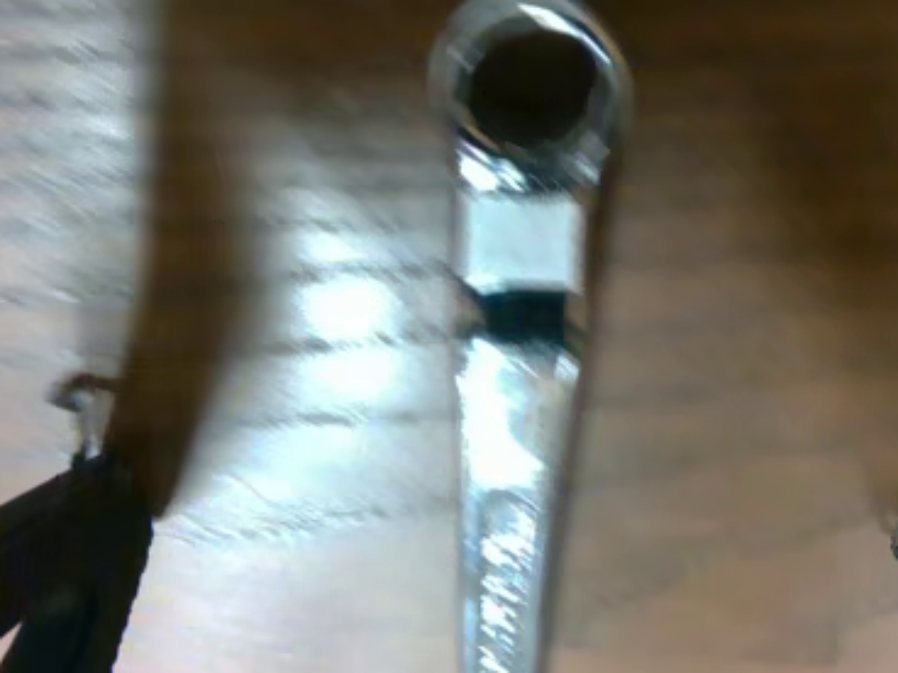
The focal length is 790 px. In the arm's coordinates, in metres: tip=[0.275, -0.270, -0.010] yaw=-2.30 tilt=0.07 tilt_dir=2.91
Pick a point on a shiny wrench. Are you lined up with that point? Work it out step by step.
Shiny wrench: at (528, 181)
Where the gripper would land: (515, 521)
Error right in the image ≈ 0.001 m
Error up in the image ≈ 0.045 m
Image right, in the arm's axes = (cos(yaw), sin(yaw)) = (cos(-2.30), sin(-2.30)) = (-0.666, -0.746)
Image up, in the arm's axes = (-sin(yaw), cos(yaw)) = (0.746, -0.666)
Move = error right × image right + error up × image up = 0.001 × (-0.666, -0.746) + 0.045 × (0.746, -0.666) = (0.033, -0.031) m
Target = tip + move = (0.275, -0.270) + (0.033, -0.031) = (0.308, -0.301) m
Distance to move = √(0.033² + (-0.031)²) = 0.045 m
Lined up (within 0.02 m)? 0.045 ≥ 0.02, so no
